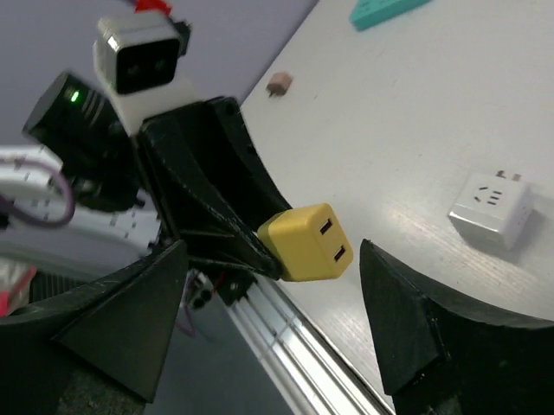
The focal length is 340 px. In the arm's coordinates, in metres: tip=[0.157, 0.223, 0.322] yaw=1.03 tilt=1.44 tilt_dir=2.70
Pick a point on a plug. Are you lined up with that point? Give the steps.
Plug: pixel (307, 242)
Spot straight below the gripper: (327, 275)
Error right in the picture ≈ -0.003 m
Error up in the picture ≈ 0.015 m
Picture right, in the arm's axes = (cos(yaw), sin(yaw)) = (cos(1.03), sin(1.03)) = (0.515, 0.857)
Picture up, in the arm's axes = (-sin(yaw), cos(yaw)) = (-0.857, 0.515)
Move = error right × picture right + error up × picture up = -0.003 × (0.515, 0.857) + 0.015 × (-0.857, 0.515) = (-0.014, 0.005) m
Goal = tip + move = (0.157, 0.223) + (-0.014, 0.005) = (0.143, 0.228) m
Distance to move = √((-0.014)² + 0.005²) = 0.015 m
Lined up (within 0.02 m)? 0.015 < 0.02, so yes
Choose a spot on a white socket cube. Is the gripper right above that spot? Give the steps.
White socket cube: pixel (491, 207)
Spot straight below the gripper: (327, 275)
Error right in the picture ≈ 0.073 m
Error up in the picture ≈ 0.113 m
Picture right, in the arm's axes = (cos(yaw), sin(yaw)) = (cos(1.03), sin(1.03)) = (0.515, 0.857)
Picture up, in the arm's axes = (-sin(yaw), cos(yaw)) = (-0.857, 0.515)
Move = error right × picture right + error up × picture up = 0.073 × (0.515, 0.857) + 0.113 × (-0.857, 0.515) = (-0.059, 0.121) m
Goal = tip + move = (0.157, 0.223) + (-0.059, 0.121) = (0.098, 0.344) m
Distance to move = √((-0.059)² + 0.121²) = 0.135 m
Lined up (within 0.02 m)? 0.135 ≥ 0.02, so no
